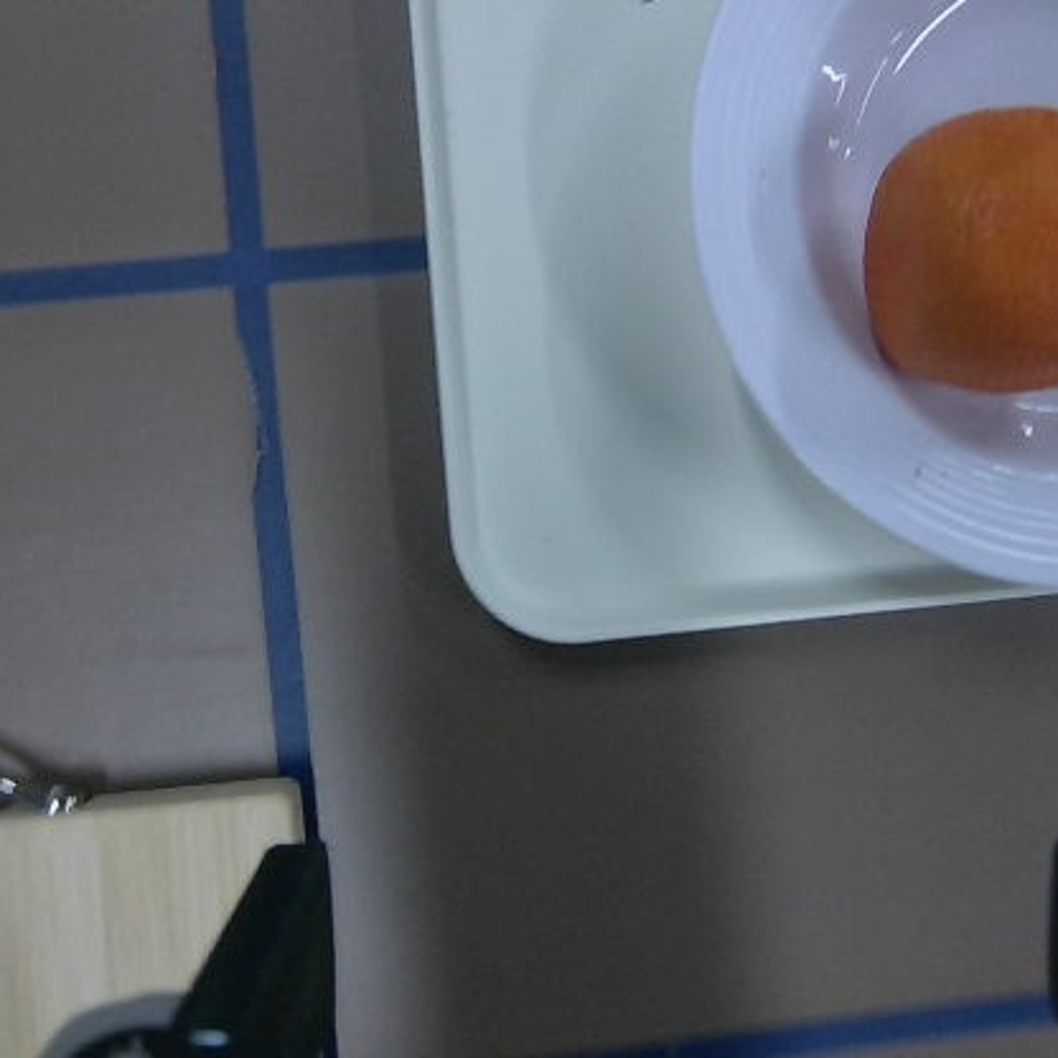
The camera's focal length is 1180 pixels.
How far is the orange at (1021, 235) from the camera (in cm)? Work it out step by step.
True size: about 6.5 cm
Endpoints: (1021, 108), (1021, 390)
Size in pixels = 390 - 108 = 282 px
Distance = focal length * true size / size in pixels = 1180 * 6.5 / 282 = 27.2 cm
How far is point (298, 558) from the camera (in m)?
0.325
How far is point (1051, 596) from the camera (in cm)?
33.7
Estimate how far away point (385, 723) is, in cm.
32.7
